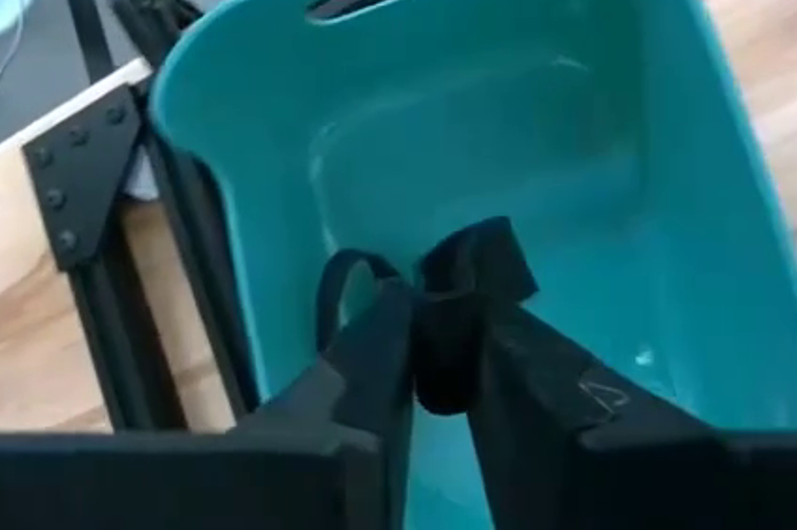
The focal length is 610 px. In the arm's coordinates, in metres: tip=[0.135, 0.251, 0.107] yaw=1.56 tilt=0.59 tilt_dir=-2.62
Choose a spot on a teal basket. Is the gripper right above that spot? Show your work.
Teal basket: at (515, 93)
Going straight down, the gripper lands at: (437, 305)
Gap right in the picture ~ 0.005 m
Gap up in the picture ~ 0.071 m
Picture right, in the arm's axes = (cos(yaw), sin(yaw)) = (cos(1.56), sin(1.56)) = (0.011, 1.000)
Picture up, in the arm's axes = (-sin(yaw), cos(yaw)) = (-1.000, 0.011)
Move = gap right * picture right + gap up * picture up = 0.005 * (0.011, 1.000) + 0.071 * (-1.000, 0.011) = (-0.071, 0.006) m
New position = tip + move = (0.135, 0.251) + (-0.071, 0.006) = (0.064, 0.257) m
Distance to move = sqrt((-0.071)**2 + 0.006**2) = 0.071 m
Lined up (within 0.02 m)? 0.071 >= 0.02, so no
